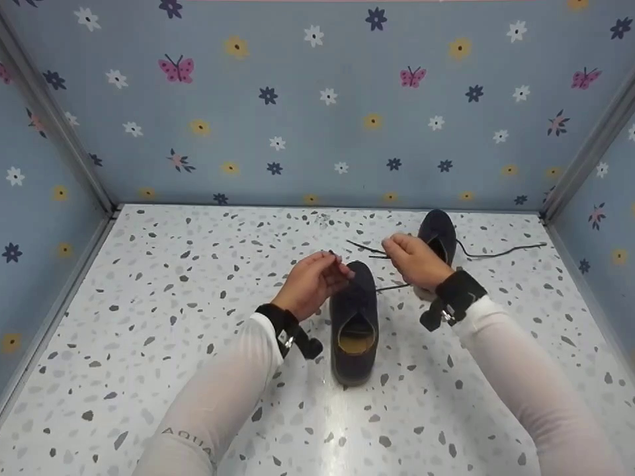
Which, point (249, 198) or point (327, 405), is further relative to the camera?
point (249, 198)

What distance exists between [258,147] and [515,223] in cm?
70.2

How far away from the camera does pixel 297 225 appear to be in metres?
0.891

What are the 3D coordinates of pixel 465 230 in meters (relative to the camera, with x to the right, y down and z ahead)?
(0.390, -0.021, 0.881)

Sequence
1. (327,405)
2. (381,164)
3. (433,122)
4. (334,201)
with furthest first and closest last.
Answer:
1. (334,201)
2. (381,164)
3. (433,122)
4. (327,405)

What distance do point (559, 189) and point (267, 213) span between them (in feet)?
2.589

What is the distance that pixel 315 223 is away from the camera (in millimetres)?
894

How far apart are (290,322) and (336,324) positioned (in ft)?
0.425

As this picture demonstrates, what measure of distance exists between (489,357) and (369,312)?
23.4 cm

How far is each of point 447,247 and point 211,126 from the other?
23.10 inches

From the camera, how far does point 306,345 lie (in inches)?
21.54

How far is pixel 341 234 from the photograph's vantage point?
2.862 feet

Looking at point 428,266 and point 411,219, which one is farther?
point 411,219

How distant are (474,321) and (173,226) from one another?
0.721 meters

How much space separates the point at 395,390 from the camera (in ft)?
2.029

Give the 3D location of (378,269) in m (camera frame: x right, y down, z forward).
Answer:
(0.141, 0.072, 0.795)

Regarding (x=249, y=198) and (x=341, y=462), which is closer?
(x=341, y=462)

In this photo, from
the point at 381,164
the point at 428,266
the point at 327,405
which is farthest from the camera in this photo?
the point at 381,164

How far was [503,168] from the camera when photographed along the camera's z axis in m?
0.859

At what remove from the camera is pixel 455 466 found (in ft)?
1.743

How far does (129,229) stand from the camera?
88.3cm

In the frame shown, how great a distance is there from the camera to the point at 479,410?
590 mm

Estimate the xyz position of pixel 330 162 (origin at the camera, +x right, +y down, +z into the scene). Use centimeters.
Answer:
(3.4, -18.5, 85.8)
